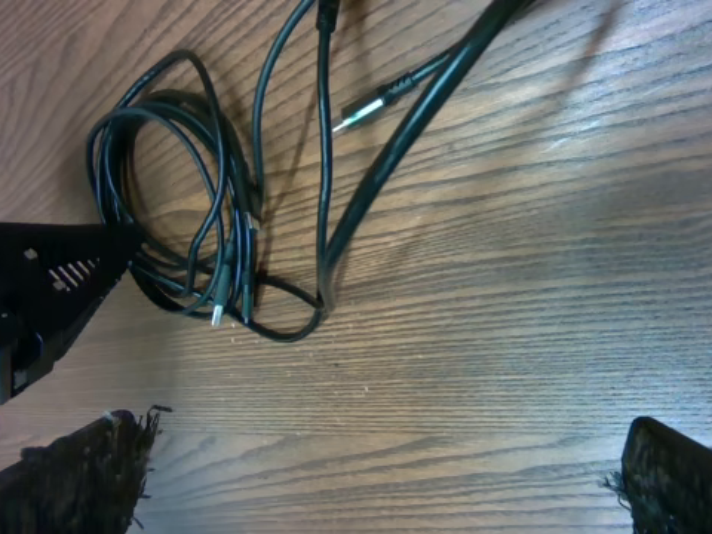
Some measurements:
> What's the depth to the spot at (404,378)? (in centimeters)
25.6cm
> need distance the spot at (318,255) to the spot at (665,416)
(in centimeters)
17.7cm
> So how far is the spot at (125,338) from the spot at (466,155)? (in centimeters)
30.0cm
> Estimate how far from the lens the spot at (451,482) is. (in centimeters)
25.9cm
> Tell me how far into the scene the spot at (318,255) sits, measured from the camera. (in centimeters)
25.6cm
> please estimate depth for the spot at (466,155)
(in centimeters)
20.6cm
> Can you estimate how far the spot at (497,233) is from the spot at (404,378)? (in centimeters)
9.5cm
